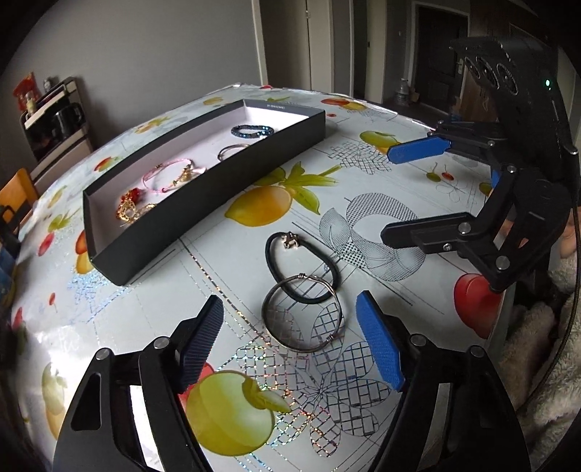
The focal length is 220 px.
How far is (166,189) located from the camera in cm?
22.0

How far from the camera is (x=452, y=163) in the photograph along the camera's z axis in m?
0.24

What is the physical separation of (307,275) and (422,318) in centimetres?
8.4

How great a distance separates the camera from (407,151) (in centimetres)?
17.0

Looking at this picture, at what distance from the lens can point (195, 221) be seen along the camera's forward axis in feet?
0.61

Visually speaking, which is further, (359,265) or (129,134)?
(129,134)

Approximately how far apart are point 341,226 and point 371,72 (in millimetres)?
3478

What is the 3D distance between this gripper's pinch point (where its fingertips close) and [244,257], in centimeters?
5.0

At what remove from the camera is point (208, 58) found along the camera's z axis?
1.05 metres

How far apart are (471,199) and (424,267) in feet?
0.44

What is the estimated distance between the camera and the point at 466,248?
81mm

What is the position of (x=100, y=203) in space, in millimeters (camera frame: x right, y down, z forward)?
(-257, -49, 218)

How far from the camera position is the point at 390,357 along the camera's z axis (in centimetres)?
6.8

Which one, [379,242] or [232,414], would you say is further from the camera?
[379,242]

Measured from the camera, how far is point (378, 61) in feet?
7.22

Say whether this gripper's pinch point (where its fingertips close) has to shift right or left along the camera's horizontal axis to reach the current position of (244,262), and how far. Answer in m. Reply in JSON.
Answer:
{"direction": "left", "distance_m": 0.033}

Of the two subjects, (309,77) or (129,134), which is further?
(309,77)

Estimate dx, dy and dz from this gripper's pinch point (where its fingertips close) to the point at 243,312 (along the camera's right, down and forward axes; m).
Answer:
(-0.029, 0.011, 0.003)

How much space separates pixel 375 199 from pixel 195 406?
212 mm

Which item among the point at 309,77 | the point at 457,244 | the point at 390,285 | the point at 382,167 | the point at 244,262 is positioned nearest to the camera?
the point at 457,244

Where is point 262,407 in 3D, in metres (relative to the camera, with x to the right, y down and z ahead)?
(-0.015, 0.090, 0.095)

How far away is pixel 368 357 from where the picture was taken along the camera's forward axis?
0.11 m

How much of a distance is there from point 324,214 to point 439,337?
0.428 feet

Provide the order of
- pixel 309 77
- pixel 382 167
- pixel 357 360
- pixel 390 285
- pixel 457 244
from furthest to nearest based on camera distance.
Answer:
pixel 309 77
pixel 382 167
pixel 390 285
pixel 357 360
pixel 457 244

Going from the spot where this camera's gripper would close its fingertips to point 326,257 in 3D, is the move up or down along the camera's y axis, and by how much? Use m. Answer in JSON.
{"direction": "up", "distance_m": 0.023}

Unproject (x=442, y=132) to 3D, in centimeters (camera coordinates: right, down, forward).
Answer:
(13.4, -9.5, 14.7)
